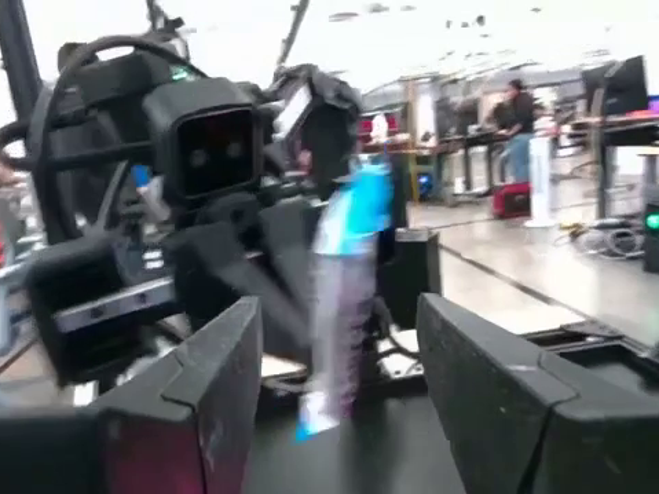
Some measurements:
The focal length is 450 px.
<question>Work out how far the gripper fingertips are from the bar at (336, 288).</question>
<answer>8 mm</answer>
